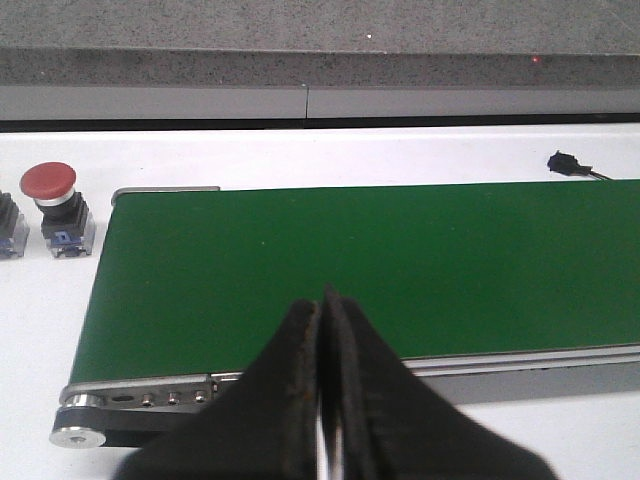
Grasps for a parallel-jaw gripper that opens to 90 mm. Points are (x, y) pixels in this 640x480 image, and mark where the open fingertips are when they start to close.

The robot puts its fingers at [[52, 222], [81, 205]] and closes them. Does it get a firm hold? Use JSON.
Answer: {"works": false, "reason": "too_narrow"}

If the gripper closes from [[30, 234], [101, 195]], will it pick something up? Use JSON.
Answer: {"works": true}

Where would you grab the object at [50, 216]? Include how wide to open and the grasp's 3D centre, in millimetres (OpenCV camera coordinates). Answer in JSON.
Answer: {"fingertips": [[18, 221], [99, 193]], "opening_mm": 60, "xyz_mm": [-204, -10, 390]}

